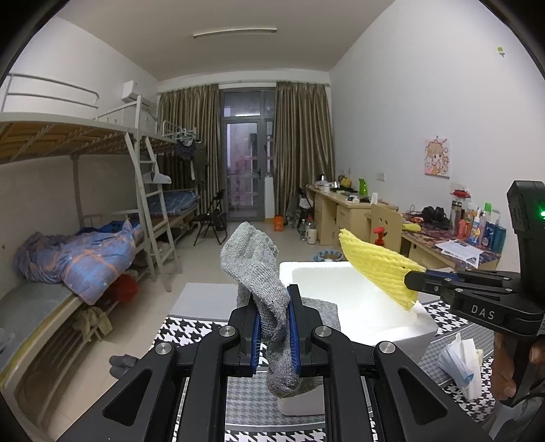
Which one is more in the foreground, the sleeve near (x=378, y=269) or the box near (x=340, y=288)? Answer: Between the sleeve near (x=378, y=269) and the box near (x=340, y=288), the lens is nearest to the sleeve.
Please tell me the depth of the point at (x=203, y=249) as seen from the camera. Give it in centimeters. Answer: From the viewpoint of this photo, the point at (x=203, y=249) is 264 centimeters away.
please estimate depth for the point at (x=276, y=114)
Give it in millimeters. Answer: The camera is separated from the point at (x=276, y=114) by 3220 millimeters.
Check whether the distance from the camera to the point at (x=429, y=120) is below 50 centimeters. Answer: Nope.
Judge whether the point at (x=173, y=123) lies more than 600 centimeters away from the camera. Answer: Nope.
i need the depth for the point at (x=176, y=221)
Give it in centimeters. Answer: The point at (x=176, y=221) lies at roughly 250 centimeters from the camera.
